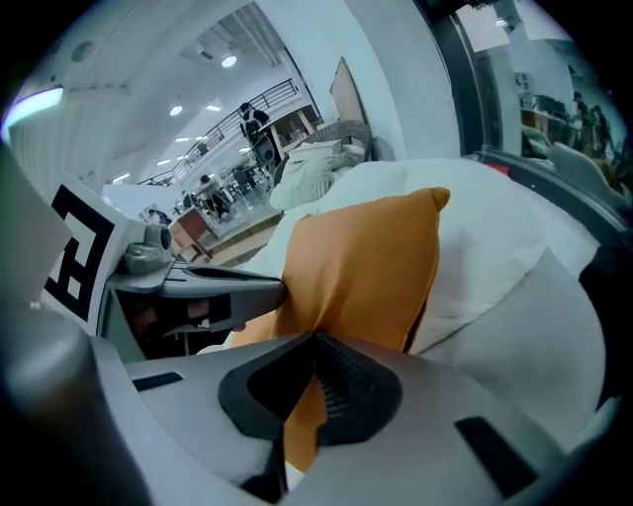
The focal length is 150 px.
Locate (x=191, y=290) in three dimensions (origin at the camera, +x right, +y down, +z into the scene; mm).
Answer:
(-76, 19, 74)

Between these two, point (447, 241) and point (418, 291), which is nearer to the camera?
point (418, 291)

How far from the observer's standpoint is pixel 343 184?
1.113ft

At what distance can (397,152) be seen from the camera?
462 millimetres

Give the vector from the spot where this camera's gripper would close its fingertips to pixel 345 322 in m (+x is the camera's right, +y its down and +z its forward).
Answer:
(0.029, -0.003, 0.002)

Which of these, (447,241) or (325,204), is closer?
(447,241)

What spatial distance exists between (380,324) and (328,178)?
17.35 inches

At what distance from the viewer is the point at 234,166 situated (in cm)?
402.1

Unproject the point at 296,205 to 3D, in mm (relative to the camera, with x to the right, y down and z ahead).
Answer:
(-75, -191, 515)

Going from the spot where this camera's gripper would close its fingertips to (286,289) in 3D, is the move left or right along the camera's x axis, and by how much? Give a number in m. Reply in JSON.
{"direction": "left", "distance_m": 0.022}

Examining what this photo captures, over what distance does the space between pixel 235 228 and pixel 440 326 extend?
79.64 inches

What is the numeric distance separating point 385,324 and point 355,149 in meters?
0.746

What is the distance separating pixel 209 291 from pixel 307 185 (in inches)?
18.38

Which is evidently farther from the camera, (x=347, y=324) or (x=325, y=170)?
(x=325, y=170)

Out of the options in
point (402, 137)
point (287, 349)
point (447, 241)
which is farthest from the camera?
point (402, 137)

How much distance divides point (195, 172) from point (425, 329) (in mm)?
6724

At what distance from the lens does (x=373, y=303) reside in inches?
4.18

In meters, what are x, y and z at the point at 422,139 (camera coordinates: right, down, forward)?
(0.355, -0.399, 0.360)

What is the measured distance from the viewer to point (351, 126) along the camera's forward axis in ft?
1.822

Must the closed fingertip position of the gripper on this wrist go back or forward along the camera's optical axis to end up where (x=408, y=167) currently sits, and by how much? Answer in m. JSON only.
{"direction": "forward", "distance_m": 0.119}

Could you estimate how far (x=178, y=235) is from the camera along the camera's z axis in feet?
4.891

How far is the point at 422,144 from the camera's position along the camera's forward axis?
371 millimetres

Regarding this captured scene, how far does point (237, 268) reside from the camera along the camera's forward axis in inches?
57.25

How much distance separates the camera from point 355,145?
60.0 cm

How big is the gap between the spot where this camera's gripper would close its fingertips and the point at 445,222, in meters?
0.225

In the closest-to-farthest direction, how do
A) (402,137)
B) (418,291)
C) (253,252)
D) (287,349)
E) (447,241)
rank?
(287,349) < (418,291) < (447,241) < (402,137) < (253,252)

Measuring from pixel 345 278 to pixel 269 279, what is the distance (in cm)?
7.4
